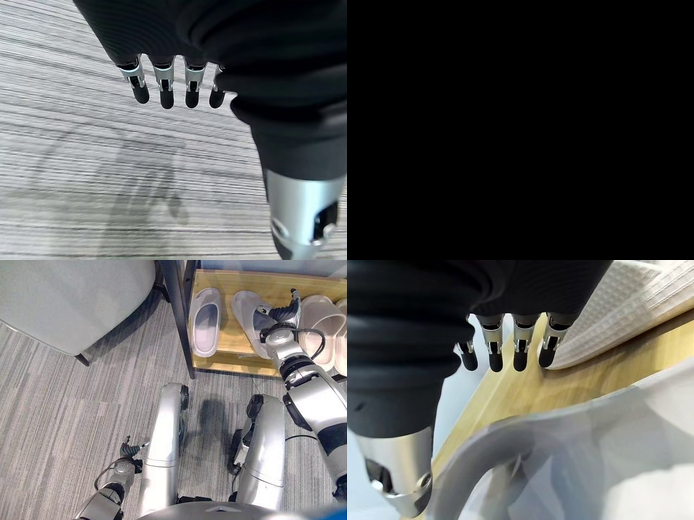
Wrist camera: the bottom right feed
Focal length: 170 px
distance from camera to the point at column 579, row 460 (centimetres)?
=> 12.2cm.
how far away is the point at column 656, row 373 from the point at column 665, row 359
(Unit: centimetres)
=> 1.2cm.
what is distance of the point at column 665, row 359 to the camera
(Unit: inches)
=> 4.7in.
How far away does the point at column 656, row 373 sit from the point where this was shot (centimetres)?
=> 11.8cm.
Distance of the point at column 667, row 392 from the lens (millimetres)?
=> 110mm.
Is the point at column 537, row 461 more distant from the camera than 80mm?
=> Yes.
